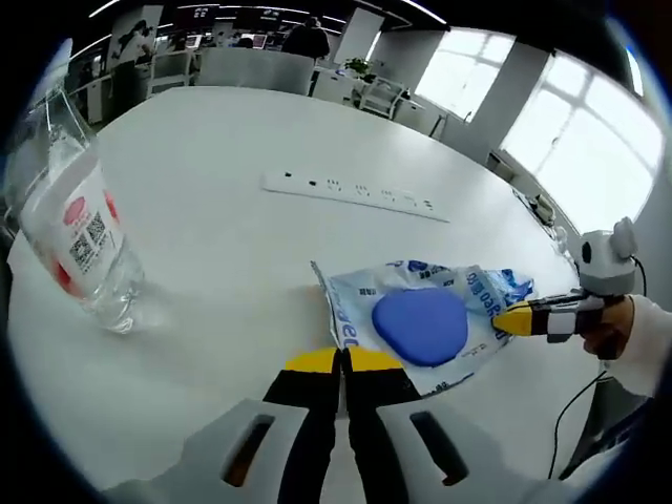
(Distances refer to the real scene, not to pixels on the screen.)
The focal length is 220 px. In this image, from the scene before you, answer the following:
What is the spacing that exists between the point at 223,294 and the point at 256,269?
0.035 meters

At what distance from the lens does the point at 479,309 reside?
0.208 m

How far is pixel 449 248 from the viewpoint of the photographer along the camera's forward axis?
0.949 ft

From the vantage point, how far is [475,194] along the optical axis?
52.2cm

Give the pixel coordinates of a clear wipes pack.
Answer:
(420, 320)

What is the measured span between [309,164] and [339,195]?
7.7 cm

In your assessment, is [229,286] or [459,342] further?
[459,342]

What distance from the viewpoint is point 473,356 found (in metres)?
0.169

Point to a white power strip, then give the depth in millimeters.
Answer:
(357, 196), 285 millimeters

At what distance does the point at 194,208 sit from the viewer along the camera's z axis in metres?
0.182

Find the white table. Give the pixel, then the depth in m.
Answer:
(210, 158), 0.241 m

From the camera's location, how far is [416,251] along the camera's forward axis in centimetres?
25.5

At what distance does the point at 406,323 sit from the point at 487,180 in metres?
0.906

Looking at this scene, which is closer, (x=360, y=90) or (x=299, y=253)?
(x=299, y=253)

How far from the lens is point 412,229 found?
0.926ft

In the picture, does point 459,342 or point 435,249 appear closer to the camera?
point 459,342

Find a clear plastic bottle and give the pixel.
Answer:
(84, 242)

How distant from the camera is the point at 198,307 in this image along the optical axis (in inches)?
5.13

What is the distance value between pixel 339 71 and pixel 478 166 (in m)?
2.514

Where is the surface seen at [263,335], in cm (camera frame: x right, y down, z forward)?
(-5.5, 5.8, 13.7)

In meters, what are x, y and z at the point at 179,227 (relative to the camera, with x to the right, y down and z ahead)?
(-0.151, -0.021, 0.163)
